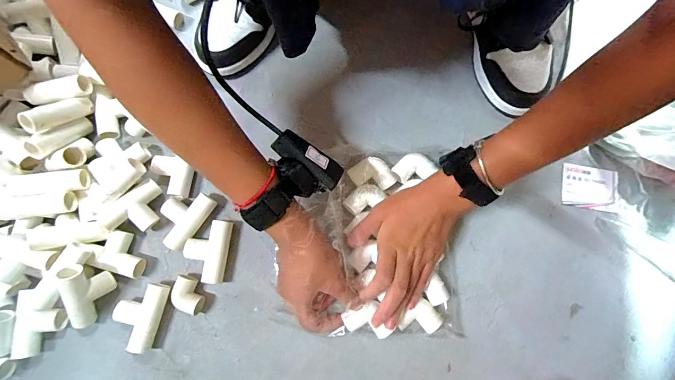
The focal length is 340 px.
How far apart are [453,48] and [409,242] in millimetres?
295

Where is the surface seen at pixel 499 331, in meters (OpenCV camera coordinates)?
(0.191, 0.167, 0.399)

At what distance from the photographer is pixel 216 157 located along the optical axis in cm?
28.6

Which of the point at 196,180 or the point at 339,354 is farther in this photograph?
the point at 196,180

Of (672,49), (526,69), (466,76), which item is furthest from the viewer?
(466,76)

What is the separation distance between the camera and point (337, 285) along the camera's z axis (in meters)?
0.345

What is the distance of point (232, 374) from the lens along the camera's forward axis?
38.4 centimetres

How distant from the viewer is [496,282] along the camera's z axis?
1.352 ft

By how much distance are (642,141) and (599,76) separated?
0.189 m

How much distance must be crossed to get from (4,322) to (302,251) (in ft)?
1.097

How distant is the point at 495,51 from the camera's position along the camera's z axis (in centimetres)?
42.3

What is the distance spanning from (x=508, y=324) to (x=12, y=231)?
587 mm

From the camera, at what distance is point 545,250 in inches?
16.52

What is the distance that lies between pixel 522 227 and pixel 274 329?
32.7cm

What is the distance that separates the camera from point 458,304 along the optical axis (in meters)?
0.402

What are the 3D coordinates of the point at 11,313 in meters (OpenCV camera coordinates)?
(-0.362, 0.137, 0.377)

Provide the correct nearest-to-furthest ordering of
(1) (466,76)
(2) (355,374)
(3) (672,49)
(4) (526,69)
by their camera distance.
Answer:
(3) (672,49), (2) (355,374), (4) (526,69), (1) (466,76)

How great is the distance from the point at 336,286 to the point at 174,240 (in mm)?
199

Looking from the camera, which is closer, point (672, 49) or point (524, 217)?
point (672, 49)

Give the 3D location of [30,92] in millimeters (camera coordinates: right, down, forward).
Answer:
(-373, -118, 412)

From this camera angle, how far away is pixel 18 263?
1.206 feet

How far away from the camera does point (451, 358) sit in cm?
38.9
